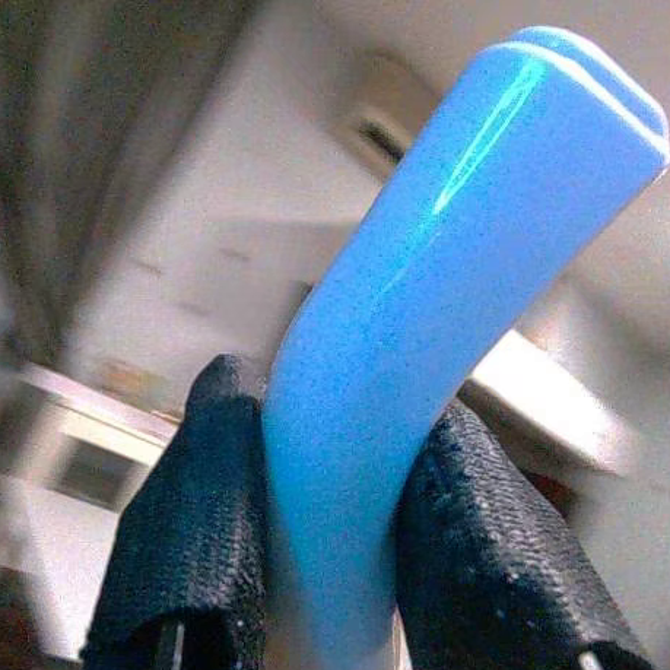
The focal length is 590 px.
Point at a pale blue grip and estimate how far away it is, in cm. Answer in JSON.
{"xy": [546, 139], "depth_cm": 6.3}
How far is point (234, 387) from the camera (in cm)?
8.2
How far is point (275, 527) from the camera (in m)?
0.073
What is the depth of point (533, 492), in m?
0.068
